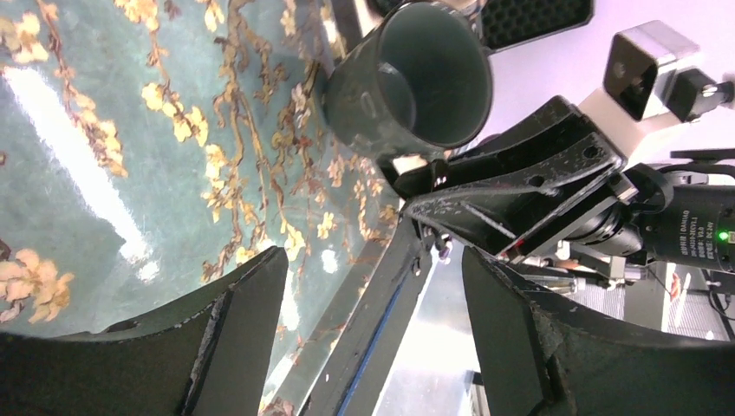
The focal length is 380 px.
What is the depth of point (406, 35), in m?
0.25
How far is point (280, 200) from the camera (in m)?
0.23
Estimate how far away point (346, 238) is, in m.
0.31
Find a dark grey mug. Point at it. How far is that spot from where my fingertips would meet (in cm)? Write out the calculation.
Where the fingertips would meet: at (373, 256), depth ≈ 14.9 cm
Dark grey mug: at (409, 86), depth ≈ 28.3 cm
Forward = object depth − fingertip depth = 28.3 − 14.9 = 13.4 cm
Right of the fingertips ≈ 2.7 cm
Down from the fingertips ≈ -11.1 cm
Distance = √(forward² + right² + down²) = √(13.4² + 2.7² + (-11.1)²) = 17.6 cm
